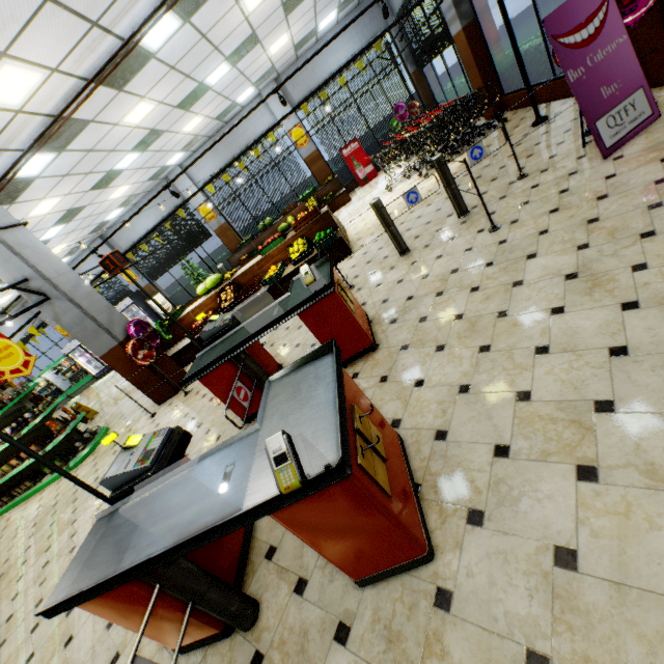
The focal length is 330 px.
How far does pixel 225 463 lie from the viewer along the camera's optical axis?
2.01 m

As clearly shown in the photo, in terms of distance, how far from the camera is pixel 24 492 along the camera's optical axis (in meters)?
8.09

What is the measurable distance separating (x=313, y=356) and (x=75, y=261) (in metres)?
18.4

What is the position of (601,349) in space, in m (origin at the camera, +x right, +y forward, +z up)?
(1.79, 2.21, -0.11)

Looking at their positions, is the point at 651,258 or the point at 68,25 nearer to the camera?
the point at 651,258

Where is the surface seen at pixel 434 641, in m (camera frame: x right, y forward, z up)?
(0.49, 1.60, -1.49)

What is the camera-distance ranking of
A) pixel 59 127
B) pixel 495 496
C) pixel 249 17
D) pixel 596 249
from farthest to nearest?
pixel 249 17 > pixel 59 127 > pixel 596 249 > pixel 495 496

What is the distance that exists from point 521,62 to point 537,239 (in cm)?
468

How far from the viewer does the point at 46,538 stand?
216 inches

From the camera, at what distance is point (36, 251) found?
6066mm

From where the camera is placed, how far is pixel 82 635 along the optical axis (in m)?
3.14

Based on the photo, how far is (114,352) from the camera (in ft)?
22.0

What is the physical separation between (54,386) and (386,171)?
68.1 feet

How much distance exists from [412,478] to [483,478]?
45 centimetres

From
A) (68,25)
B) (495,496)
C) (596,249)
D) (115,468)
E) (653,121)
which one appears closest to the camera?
(495,496)

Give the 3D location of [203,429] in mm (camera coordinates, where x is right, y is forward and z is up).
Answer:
(-1945, 5039, -1472)

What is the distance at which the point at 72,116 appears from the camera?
598 centimetres

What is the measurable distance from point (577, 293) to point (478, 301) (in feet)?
2.78

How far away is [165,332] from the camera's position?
7402 millimetres

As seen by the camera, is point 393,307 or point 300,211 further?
point 300,211

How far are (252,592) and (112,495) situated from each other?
4.08ft

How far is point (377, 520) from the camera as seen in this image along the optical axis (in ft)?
5.40
